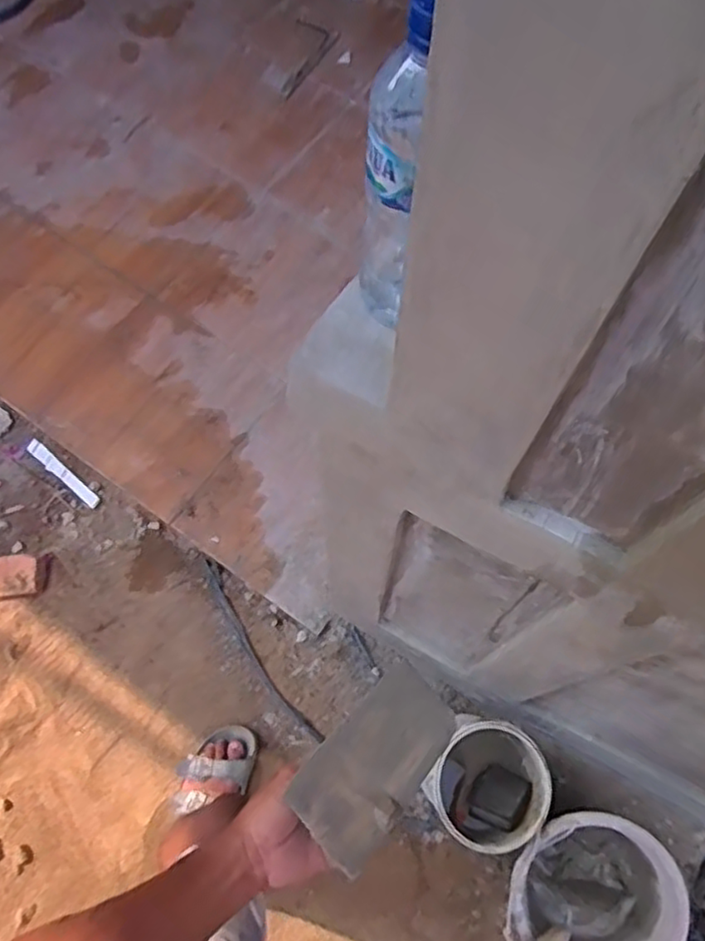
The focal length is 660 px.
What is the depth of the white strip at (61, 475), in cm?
139.6
